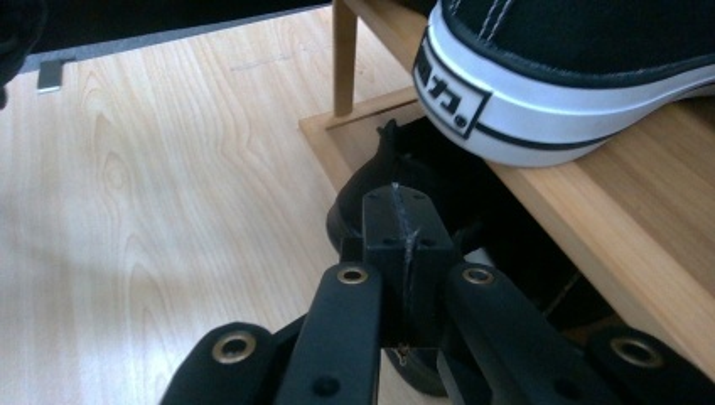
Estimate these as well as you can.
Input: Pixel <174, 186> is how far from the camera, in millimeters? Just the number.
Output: 331
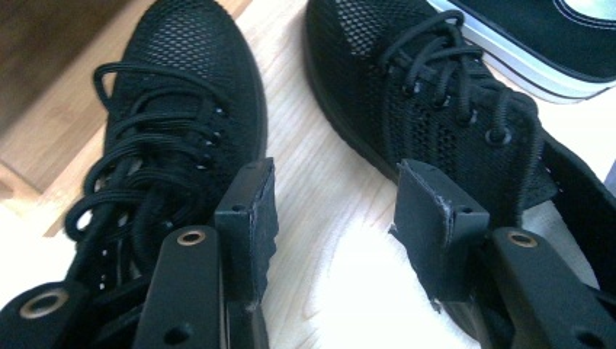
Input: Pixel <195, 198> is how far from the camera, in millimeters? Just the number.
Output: 115
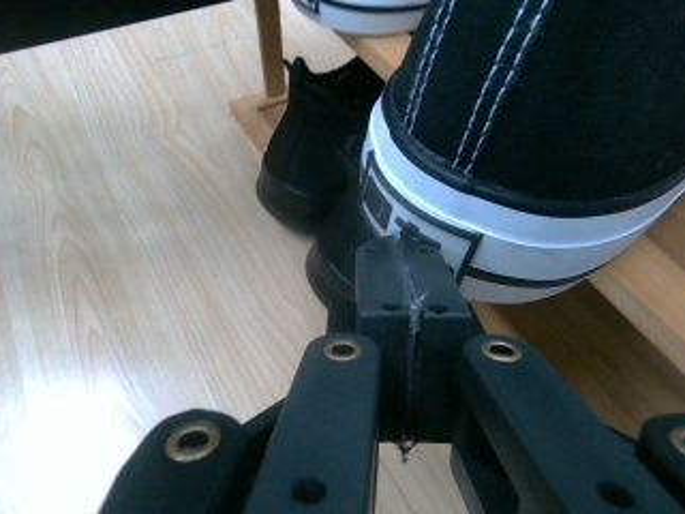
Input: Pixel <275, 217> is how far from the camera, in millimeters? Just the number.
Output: 352
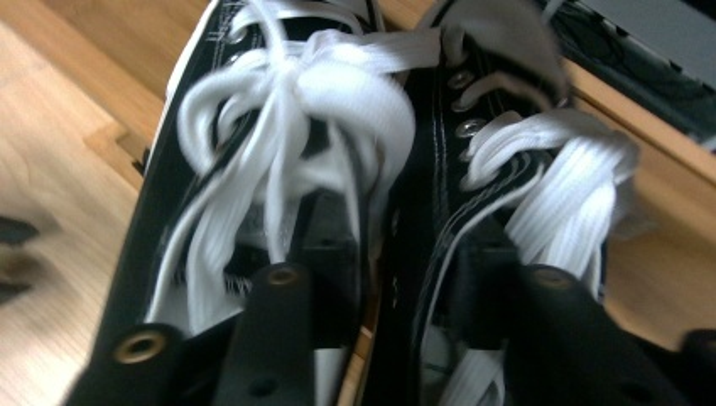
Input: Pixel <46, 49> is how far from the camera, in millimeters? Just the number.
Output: 175
